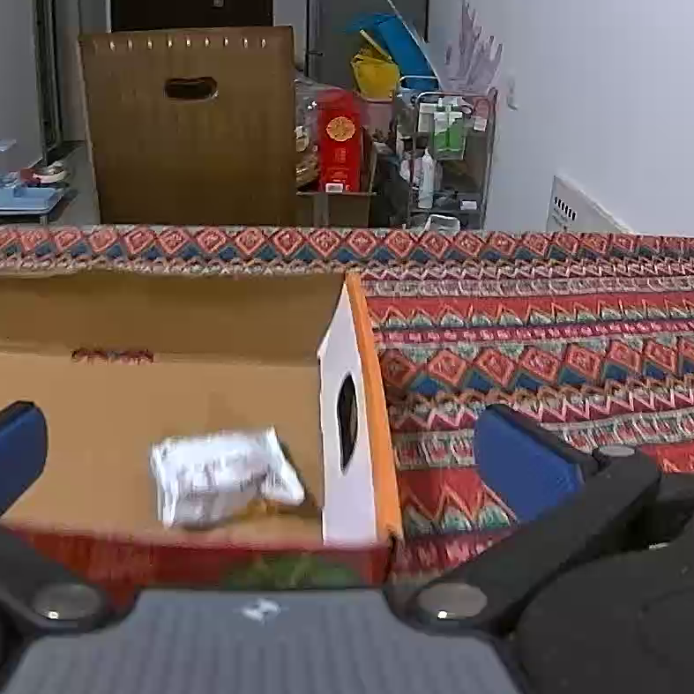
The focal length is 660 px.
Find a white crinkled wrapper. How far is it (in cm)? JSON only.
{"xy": [209, 479], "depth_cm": 29.5}
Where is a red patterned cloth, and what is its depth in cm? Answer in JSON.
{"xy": [650, 343], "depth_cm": 45.1}
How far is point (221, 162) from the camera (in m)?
1.16
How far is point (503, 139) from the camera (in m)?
1.83
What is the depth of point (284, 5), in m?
4.49
